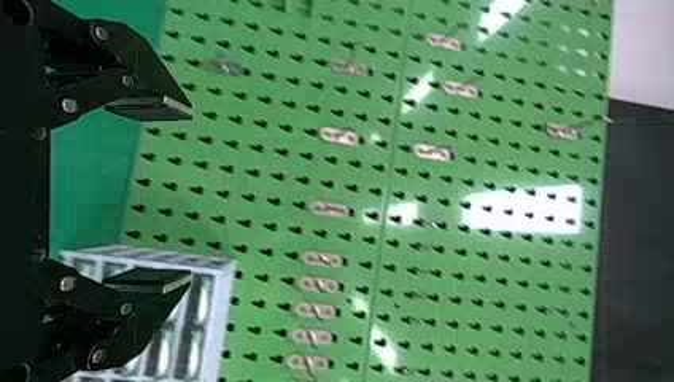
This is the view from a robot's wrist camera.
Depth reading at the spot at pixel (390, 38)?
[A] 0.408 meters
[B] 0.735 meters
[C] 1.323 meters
[B]
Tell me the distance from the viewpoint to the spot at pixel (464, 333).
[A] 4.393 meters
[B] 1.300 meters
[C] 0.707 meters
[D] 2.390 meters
[C]
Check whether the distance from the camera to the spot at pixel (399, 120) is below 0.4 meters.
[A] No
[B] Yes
[A]
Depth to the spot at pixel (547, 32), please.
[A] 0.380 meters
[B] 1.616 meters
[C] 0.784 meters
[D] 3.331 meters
[C]
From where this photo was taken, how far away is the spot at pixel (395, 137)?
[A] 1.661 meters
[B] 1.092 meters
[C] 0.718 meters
[C]
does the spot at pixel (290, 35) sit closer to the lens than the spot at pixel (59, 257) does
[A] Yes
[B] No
[B]
